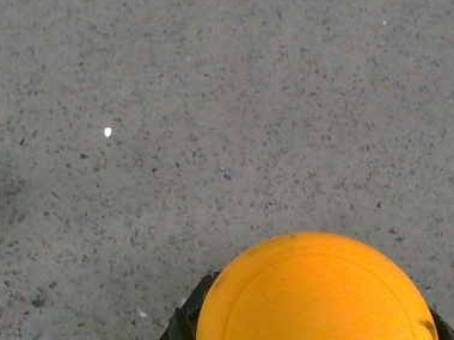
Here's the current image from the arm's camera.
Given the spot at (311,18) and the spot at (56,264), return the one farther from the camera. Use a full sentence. From the camera's viewpoint, the farther of the spot at (311,18) and the spot at (56,264) is the spot at (311,18).
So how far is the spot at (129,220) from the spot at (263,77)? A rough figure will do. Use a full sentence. The vector from the spot at (129,220) to the spot at (263,77) has a length of 107 mm.
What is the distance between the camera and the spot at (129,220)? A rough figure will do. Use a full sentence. The camera sees the spot at (129,220) at a depth of 194 mm.
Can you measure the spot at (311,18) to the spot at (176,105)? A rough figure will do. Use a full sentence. The distance separating the spot at (311,18) and the spot at (176,105) is roughly 109 mm.
